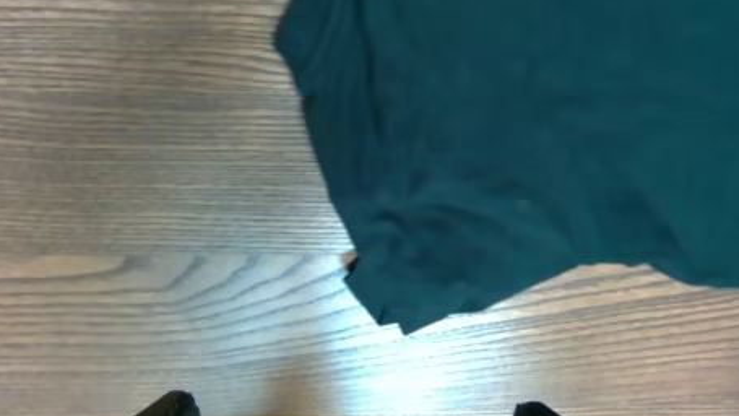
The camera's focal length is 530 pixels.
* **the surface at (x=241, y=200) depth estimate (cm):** 28.7
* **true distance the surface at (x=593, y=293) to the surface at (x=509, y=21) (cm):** 17.3
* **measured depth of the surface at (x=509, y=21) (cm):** 26.3
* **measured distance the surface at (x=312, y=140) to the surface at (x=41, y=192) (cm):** 14.7
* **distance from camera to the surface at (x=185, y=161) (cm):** 27.7
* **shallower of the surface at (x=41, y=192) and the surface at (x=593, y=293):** surface at (x=41, y=192)
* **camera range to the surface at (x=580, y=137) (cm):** 28.8
